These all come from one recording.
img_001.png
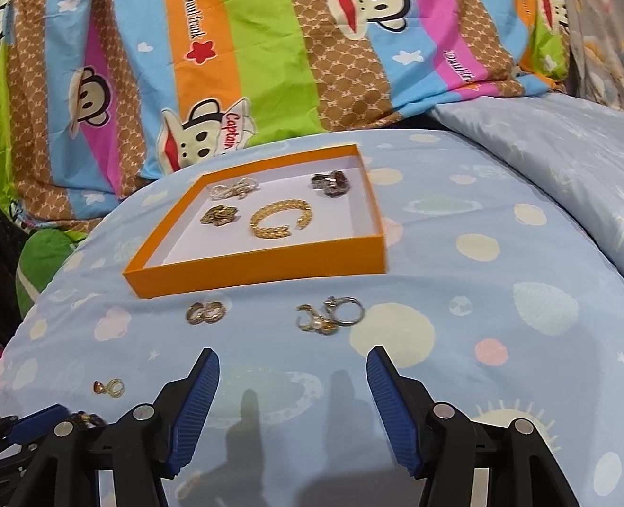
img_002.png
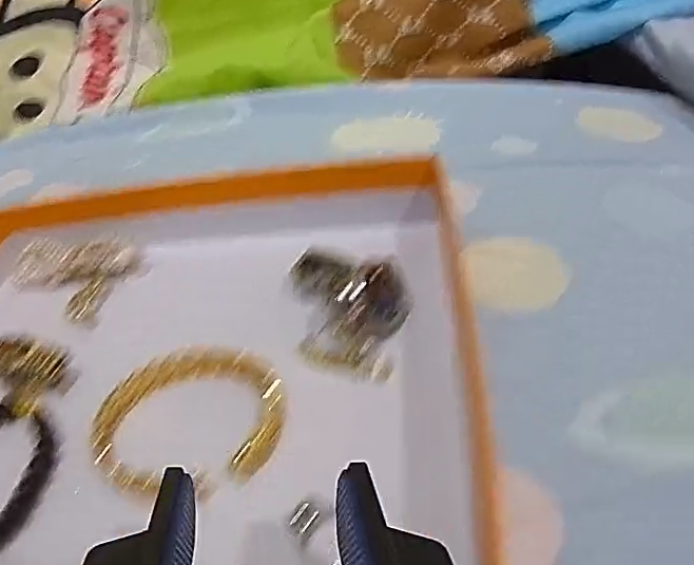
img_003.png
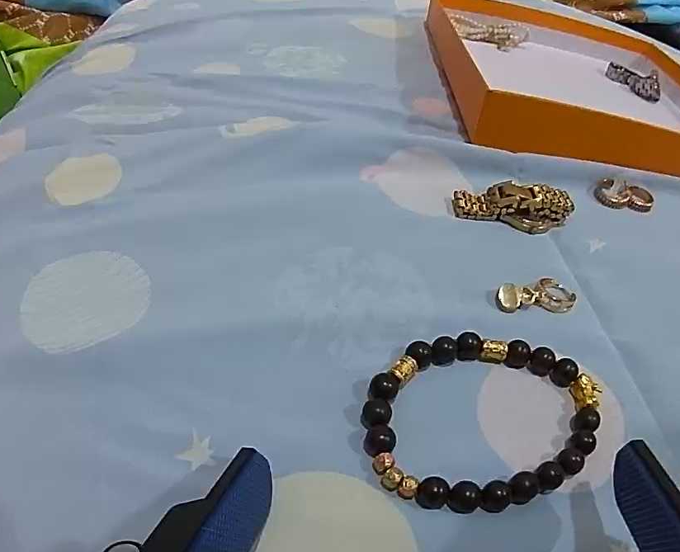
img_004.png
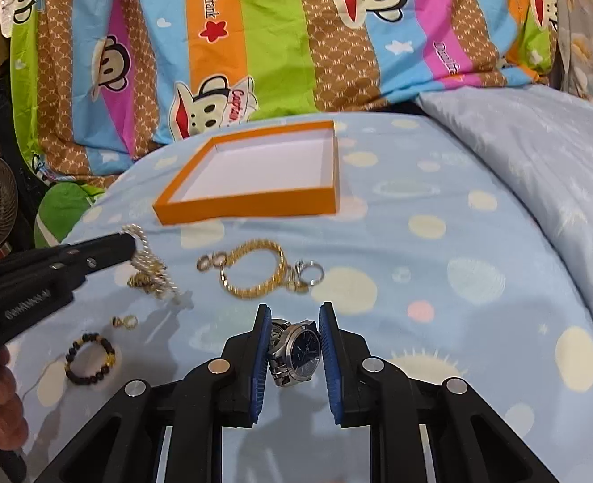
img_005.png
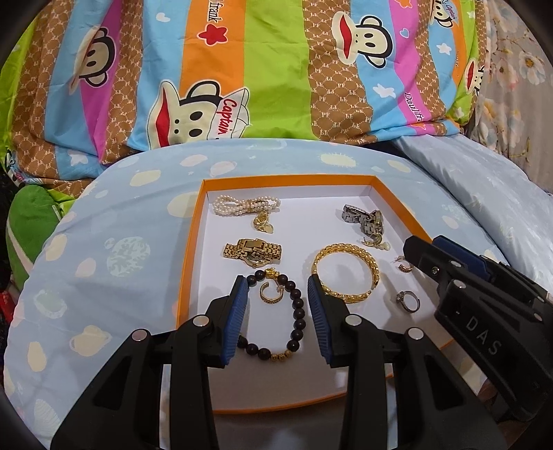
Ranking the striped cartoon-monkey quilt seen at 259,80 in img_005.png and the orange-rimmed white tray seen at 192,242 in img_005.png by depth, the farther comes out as the striped cartoon-monkey quilt.
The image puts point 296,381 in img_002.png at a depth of 20.7 centimetres.
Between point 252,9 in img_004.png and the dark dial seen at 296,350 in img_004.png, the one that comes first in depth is the dark dial seen at 296,350 in img_004.png.
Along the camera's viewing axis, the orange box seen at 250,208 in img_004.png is 27.5 centimetres out.
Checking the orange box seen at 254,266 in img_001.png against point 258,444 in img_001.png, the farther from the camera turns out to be the orange box seen at 254,266 in img_001.png.
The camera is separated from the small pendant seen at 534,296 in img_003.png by 16.5 centimetres.
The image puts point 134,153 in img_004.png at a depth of 61.3 centimetres.
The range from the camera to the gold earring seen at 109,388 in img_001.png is 15.4 centimetres.
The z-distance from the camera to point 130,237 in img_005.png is 18.2 centimetres.
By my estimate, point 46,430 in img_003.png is 12.2 centimetres from the camera.
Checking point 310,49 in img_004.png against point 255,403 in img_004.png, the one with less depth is point 255,403 in img_004.png.
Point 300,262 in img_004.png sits 22.6 centimetres from the camera.
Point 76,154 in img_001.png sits 50.6 centimetres from the camera.
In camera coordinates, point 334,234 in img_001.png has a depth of 24.3 centimetres.
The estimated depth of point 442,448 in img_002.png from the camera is 17.8 centimetres.
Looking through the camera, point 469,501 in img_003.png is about 11.2 centimetres away.
